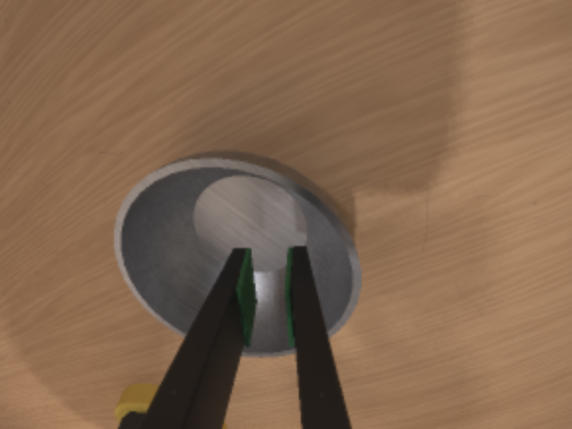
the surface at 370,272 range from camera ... 7.2 inches
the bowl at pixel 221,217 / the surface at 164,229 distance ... 1.0 inches
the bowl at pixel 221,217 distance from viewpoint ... 6.8 inches
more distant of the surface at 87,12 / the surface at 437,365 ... the surface at 437,365
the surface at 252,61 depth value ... 5.5 inches
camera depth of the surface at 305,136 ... 6.0 inches
